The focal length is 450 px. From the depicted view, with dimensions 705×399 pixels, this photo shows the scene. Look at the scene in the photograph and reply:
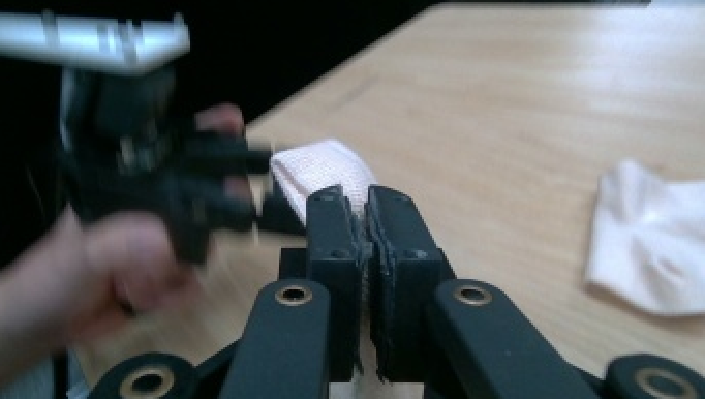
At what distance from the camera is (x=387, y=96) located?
45.6cm

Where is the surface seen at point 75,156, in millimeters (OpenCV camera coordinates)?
(-126, -20, 194)

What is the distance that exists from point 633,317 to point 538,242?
0.06 metres

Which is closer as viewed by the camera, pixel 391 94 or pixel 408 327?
pixel 408 327

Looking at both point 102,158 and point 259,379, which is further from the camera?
point 102,158

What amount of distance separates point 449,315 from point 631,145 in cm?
29.8

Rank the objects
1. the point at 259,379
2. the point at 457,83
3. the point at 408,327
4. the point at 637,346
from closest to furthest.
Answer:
the point at 259,379
the point at 408,327
the point at 637,346
the point at 457,83

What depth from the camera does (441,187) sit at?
327 mm

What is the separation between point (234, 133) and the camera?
26.4cm

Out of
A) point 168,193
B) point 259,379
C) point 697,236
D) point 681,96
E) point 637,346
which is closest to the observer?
point 259,379

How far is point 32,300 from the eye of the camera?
0.732ft

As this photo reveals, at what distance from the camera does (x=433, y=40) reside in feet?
1.74

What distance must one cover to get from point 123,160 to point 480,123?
27.8cm

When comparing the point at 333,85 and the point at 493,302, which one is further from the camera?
the point at 333,85

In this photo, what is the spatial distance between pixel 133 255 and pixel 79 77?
8.2 centimetres

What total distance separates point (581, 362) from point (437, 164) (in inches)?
6.93

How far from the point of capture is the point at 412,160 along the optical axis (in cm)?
36.1

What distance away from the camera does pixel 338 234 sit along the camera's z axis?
0.09 meters

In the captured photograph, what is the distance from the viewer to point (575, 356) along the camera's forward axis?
21.1 cm

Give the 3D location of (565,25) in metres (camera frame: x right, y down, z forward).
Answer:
(0.214, -0.175, 0.468)

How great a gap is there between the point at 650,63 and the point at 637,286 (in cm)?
23.9

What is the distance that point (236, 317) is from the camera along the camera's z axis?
280 millimetres

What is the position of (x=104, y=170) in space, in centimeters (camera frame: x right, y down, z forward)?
(-10.9, -1.3, 18.9)
